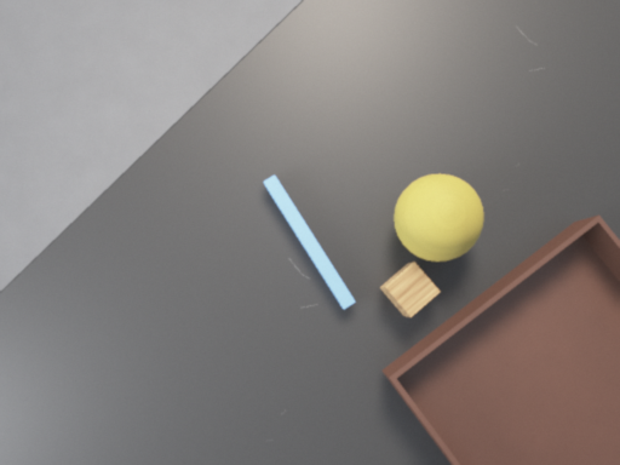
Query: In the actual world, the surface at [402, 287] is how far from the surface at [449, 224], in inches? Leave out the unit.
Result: 2.5
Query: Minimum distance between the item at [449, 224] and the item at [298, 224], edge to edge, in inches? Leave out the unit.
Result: 2.2
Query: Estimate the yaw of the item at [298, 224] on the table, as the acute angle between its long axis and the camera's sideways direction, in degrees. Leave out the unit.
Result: 58
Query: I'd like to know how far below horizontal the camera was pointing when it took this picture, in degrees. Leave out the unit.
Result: 83
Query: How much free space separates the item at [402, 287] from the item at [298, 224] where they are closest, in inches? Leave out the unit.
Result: 0.9
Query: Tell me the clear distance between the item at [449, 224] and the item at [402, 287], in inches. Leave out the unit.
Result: 0.2
